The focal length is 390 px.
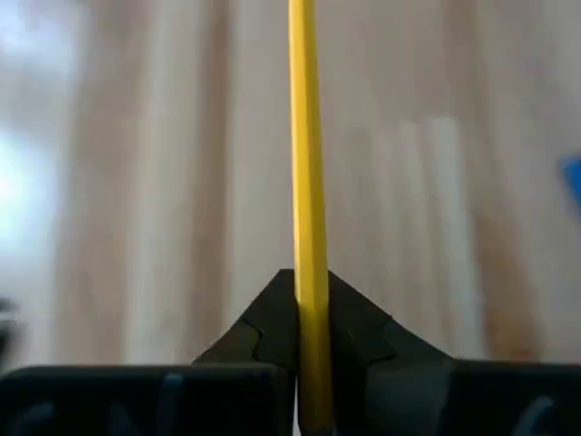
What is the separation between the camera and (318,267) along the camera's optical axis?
0.278 feet

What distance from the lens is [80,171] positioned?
18.4 centimetres

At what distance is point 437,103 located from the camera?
0.149 meters

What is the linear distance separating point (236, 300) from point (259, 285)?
0.036ft

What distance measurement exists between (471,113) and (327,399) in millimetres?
117

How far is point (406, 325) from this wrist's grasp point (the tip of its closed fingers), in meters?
0.045

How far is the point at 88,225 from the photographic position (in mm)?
175

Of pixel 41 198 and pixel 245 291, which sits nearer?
pixel 245 291

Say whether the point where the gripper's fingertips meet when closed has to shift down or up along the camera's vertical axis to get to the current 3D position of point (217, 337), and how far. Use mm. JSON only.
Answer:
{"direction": "down", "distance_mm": 26}

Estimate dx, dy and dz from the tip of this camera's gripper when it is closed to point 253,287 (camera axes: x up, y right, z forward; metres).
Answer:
(-0.007, -0.019, 0.040)

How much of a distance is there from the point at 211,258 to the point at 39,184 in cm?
10.3

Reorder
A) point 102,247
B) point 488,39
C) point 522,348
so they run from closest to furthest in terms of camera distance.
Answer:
point 522,348 → point 488,39 → point 102,247

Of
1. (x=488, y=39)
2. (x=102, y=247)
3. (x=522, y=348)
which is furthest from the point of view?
(x=102, y=247)

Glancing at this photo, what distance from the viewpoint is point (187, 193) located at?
167 mm

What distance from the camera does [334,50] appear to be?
0.542 ft

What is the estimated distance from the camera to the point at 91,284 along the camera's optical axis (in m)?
0.168

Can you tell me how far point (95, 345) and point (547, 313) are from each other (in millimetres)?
169

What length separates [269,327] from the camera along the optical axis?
0.230 ft

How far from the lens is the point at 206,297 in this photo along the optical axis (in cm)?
15.4

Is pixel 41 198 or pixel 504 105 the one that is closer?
pixel 504 105

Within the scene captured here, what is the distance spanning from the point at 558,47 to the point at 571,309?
91 millimetres

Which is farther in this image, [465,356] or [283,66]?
[283,66]

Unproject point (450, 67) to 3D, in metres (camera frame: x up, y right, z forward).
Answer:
(0.057, 0.061, 0.151)

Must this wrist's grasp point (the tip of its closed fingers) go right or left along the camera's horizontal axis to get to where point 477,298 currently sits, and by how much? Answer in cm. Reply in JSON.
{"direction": "right", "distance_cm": 5.7}

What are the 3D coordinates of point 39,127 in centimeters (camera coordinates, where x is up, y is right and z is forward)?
(4.7, -13.1, 19.7)

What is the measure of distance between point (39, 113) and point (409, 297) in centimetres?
20.2

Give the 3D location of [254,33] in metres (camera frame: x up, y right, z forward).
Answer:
(0.084, -0.016, 0.177)
